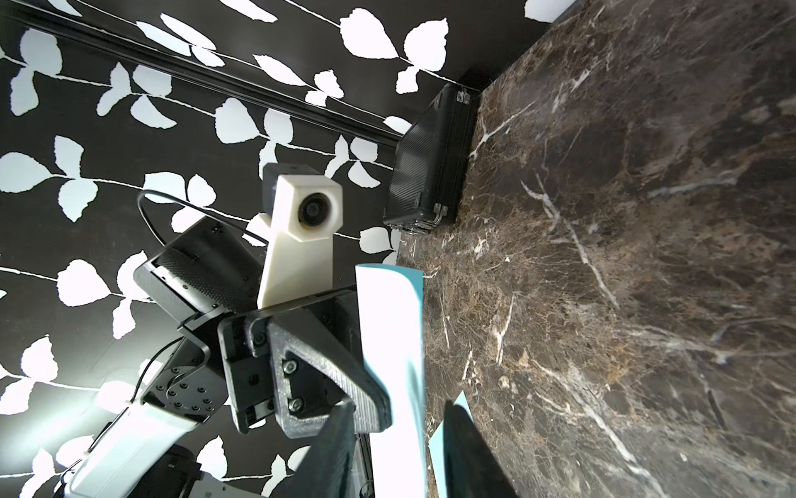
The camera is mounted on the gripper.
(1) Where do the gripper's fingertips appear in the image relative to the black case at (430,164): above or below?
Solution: below
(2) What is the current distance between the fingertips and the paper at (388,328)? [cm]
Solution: 3.0 cm
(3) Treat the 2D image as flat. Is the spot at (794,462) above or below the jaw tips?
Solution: below
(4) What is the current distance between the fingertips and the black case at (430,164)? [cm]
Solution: 40.3 cm
